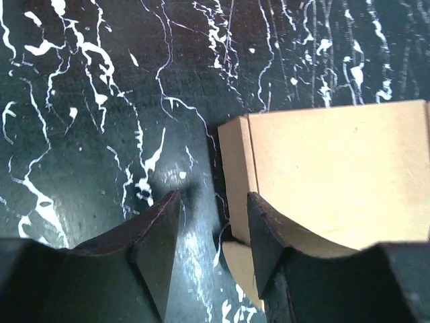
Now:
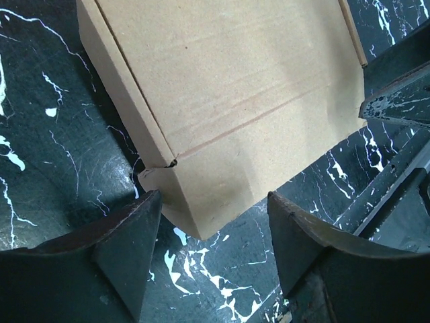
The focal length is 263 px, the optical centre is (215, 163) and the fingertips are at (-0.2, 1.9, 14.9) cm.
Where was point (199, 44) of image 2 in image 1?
[307, 166]
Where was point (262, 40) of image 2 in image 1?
[356, 169]
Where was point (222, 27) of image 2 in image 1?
[328, 155]
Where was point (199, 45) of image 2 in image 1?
[307, 166]
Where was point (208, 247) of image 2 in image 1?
[257, 308]
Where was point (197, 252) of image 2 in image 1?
[247, 309]
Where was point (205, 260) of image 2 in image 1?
[251, 319]
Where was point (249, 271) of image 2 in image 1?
out of view
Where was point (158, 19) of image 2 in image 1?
[285, 143]
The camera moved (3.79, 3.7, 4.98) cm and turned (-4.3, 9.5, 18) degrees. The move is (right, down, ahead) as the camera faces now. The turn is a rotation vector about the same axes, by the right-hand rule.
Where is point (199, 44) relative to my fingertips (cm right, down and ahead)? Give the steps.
Same point in image 1: (307, 166)
Lens distortion: small
Without the rotation = (307, 166) rotated by (4.3, -9.5, -18) degrees = (255, 126)
Shift in y = 126 - 44 = 82 px
Pixels from centre = 126 - 163 = -37 px
Depth = (focal length * move down - pixels from centre * move ahead) / shift = (263 * 3.7 - (-37) * 4.98) / 82 = (973.1 - (-184.26)) / 82 = 1157.36 / 82 = 14.1 cm
Right of the camera = (x - centre x) * depth / focal length = (199 - 215) * 14.1 / 263 = -0.9 cm
Down from the camera = (y - centre y) * depth / focal length = (44 - 163) * 14.1 / 263 = -6.4 cm
Offset = (right, down, depth) - fingertips = (-0.9, -6.4, 14.1) - (-0.2, 1.9, 14.9) = (-0.7, -8.3, -0.8) cm
Between the fingers? no
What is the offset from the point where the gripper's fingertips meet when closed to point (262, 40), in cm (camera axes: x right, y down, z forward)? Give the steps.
Same point in image 1: (356, 169)
Lens distortion: small
Without the rotation = (356, 169) rotated by (4.3, -9.5, -18) degrees = (298, 115)
Shift in y = 115 - 40 = 75 px
Pixels from centre = 115 - 163 = -48 px
Depth = (focal length * move down - pixels from centre * move ahead) / shift = (263 * 3.7 - (-48) * 4.98) / 75 = (973.1 - (-239.04)) / 75 = 1212.14 / 75 = 16.2 cm
Right of the camera = (x - centre x) * depth / focal length = (262 - 215) * 16.2 / 263 = 2.9 cm
Down from the camera = (y - centre y) * depth / focal length = (40 - 163) * 16.2 / 263 = -7.6 cm
Offset = (right, down, depth) - fingertips = (2.9, -7.6, 16.2) - (-0.2, 1.9, 14.9) = (3.1, -9.5, 1.3) cm
Between the fingers? no
